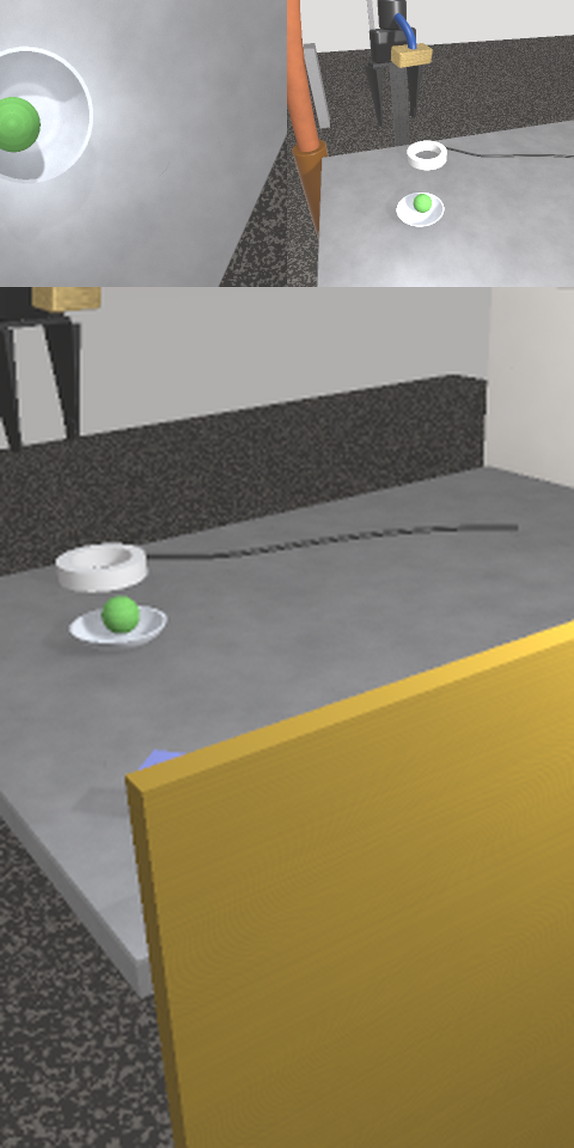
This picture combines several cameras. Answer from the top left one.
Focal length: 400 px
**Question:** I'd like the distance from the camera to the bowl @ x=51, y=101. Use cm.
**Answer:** 31.0 cm.

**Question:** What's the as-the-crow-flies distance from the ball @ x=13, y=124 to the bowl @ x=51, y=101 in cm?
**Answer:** 5.3 cm.

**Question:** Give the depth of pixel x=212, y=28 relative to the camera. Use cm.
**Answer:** 34.8 cm.

